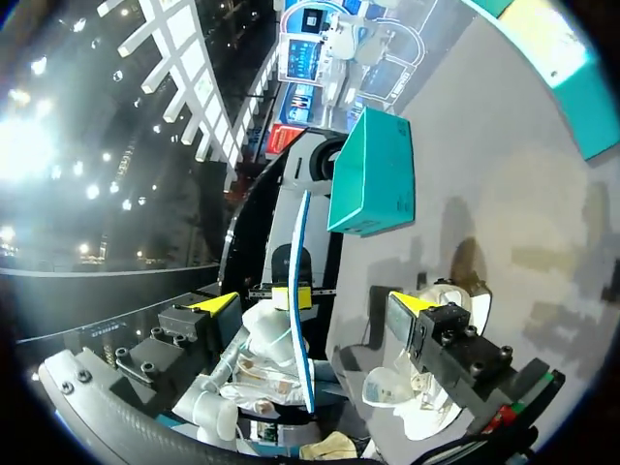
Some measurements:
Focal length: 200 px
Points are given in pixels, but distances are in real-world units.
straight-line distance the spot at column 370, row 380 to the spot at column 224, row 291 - 2830 millimeters
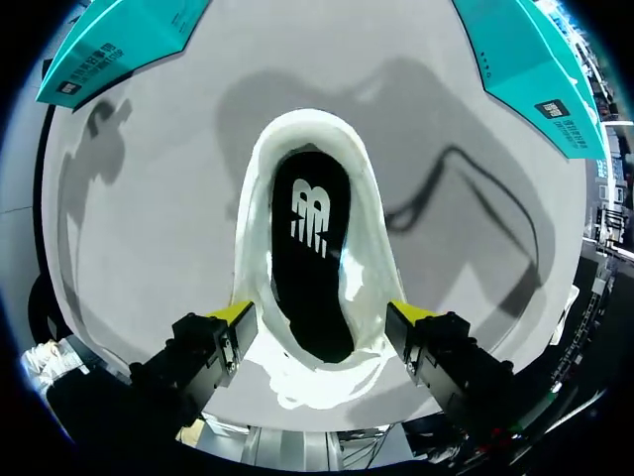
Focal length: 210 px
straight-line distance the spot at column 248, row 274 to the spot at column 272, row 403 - 278 millimeters
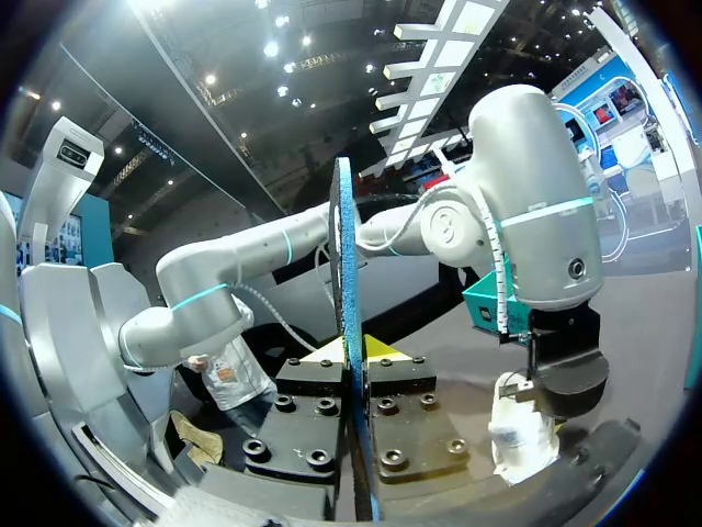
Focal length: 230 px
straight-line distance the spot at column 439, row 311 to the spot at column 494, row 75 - 5825 millimeters
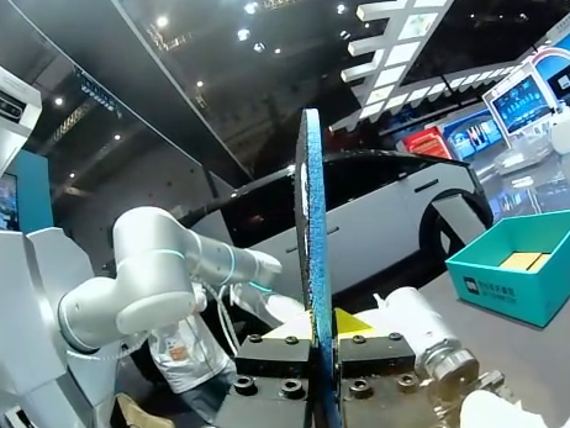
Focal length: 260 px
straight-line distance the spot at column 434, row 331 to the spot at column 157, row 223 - 496 millimeters
